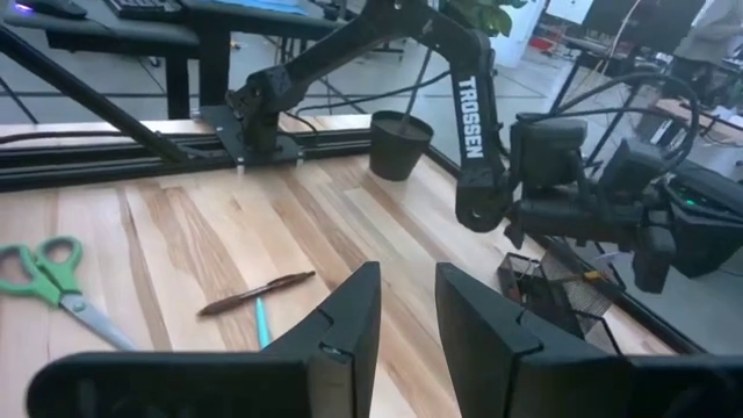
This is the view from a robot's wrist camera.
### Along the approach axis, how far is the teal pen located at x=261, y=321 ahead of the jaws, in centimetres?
23.8 centimetres

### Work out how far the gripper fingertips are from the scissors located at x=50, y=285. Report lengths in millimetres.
425 millimetres

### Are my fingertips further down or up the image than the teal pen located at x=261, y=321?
Up

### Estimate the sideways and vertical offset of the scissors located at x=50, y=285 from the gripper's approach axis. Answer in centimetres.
Left by 33.1 centimetres, down by 14.3 centimetres

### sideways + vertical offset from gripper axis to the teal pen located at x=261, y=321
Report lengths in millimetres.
Left by 129 millimetres, down by 194 millimetres

